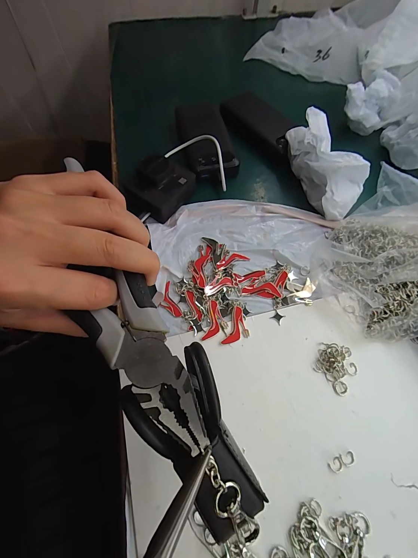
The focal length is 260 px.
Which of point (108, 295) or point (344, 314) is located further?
point (344, 314)

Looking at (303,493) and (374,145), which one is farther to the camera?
(374,145)

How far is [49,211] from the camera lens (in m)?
0.127

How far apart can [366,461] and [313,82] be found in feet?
2.070

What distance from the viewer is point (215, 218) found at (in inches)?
14.01

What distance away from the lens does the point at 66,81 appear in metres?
0.749

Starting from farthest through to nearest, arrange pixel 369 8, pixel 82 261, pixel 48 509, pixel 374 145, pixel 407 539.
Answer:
pixel 369 8 → pixel 374 145 → pixel 48 509 → pixel 407 539 → pixel 82 261

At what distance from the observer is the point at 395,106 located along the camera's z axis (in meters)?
0.408

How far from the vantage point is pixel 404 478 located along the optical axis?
9.19 inches

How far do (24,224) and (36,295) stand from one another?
3.3cm

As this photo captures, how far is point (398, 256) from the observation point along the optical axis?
1.005 ft

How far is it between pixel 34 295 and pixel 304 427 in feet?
0.848

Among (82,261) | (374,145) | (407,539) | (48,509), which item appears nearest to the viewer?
(82,261)

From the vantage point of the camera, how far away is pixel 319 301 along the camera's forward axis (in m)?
0.306

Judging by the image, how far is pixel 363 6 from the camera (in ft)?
1.928

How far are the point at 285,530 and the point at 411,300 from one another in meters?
0.261

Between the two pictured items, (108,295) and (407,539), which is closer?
(108,295)

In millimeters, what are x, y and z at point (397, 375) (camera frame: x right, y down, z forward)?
(199, 101, 269)

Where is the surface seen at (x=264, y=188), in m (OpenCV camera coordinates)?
(0.093, -0.150, 0.424)

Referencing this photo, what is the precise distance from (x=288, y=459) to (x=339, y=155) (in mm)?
344

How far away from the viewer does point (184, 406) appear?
135 millimetres

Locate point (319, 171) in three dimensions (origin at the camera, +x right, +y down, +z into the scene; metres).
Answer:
(0.150, -0.146, 0.347)

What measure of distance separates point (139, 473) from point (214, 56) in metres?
0.909
